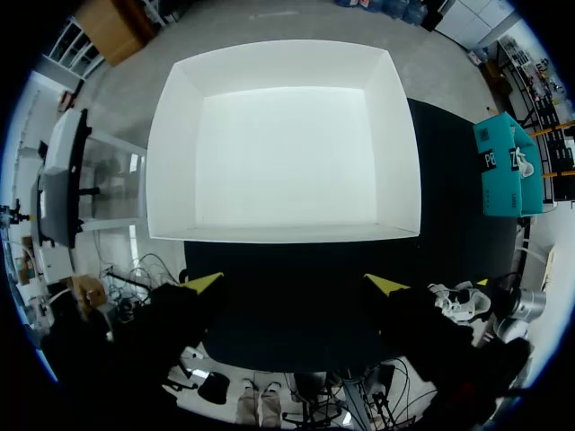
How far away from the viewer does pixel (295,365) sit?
about 364 millimeters
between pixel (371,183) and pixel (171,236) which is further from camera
pixel (371,183)
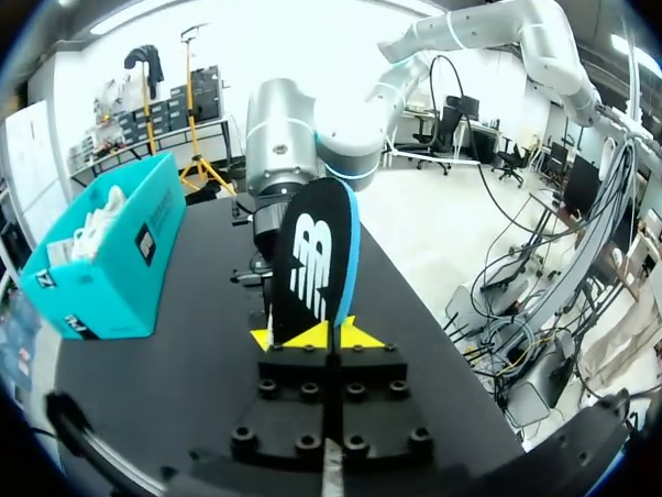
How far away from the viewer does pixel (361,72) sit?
about 2469 millimeters
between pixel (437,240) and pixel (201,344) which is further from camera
pixel (437,240)
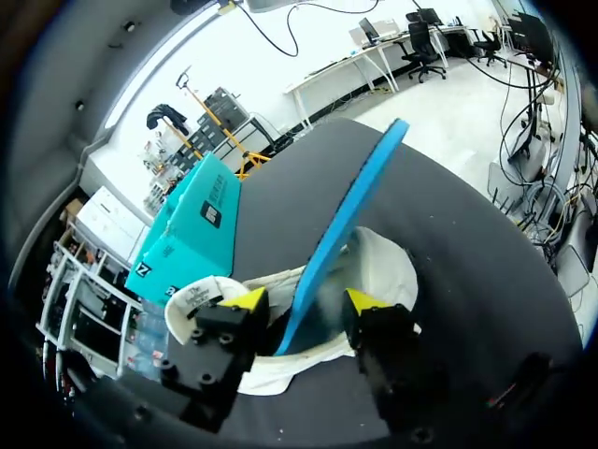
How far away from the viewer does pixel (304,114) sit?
about 2673 millimeters
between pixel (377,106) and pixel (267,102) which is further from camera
pixel (267,102)
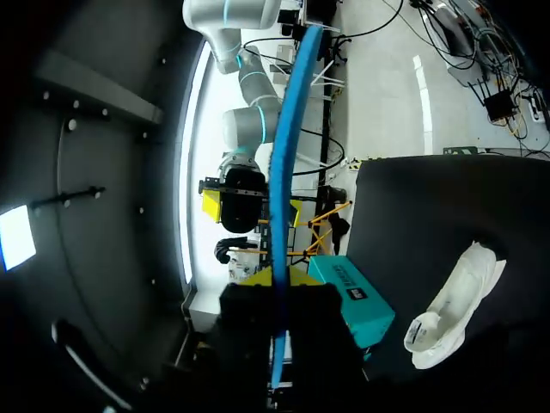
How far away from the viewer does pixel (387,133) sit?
about 1481 millimeters
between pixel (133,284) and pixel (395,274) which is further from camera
pixel (133,284)
